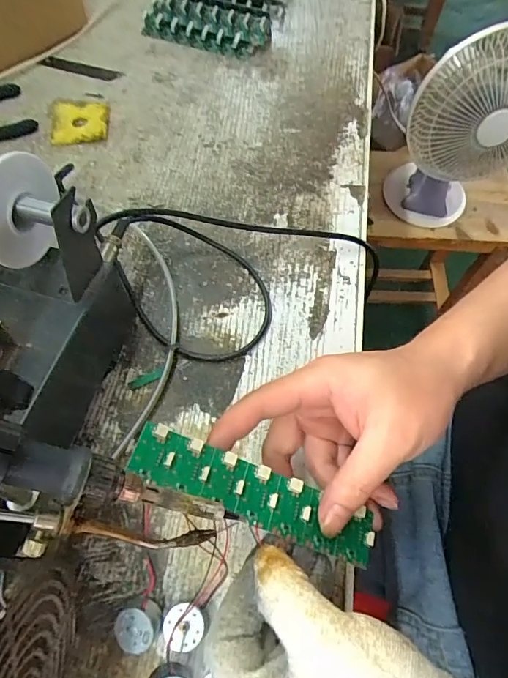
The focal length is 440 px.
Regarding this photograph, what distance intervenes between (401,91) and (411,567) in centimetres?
104.8

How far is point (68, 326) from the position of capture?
10.64 inches

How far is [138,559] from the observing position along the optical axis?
0.902 ft

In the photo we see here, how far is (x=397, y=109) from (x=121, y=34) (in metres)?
0.780

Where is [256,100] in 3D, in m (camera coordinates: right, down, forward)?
(0.003, -0.253, 0.473)

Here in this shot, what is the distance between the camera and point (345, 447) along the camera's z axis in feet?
0.914

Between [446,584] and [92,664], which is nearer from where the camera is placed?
[92,664]

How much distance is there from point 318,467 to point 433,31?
5.647 feet

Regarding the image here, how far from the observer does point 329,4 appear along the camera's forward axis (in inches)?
21.49

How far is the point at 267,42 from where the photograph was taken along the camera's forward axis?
1.648 ft

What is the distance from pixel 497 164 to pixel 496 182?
191mm

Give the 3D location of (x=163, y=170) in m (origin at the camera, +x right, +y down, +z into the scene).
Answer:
(-0.087, -0.161, 0.427)

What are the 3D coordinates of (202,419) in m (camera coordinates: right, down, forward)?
(-0.037, 0.057, 0.317)

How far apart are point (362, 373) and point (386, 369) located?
14 mm

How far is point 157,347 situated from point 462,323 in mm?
217

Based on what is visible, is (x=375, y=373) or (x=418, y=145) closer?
(x=375, y=373)

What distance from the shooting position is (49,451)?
174mm

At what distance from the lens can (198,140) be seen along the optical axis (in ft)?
1.459

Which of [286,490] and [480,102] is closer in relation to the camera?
[286,490]

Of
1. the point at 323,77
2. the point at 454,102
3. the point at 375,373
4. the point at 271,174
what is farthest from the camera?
the point at 454,102

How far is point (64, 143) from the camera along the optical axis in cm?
44.0

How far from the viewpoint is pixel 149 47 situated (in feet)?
1.676

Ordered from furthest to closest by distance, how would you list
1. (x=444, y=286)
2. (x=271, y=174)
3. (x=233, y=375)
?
(x=444, y=286) > (x=271, y=174) > (x=233, y=375)
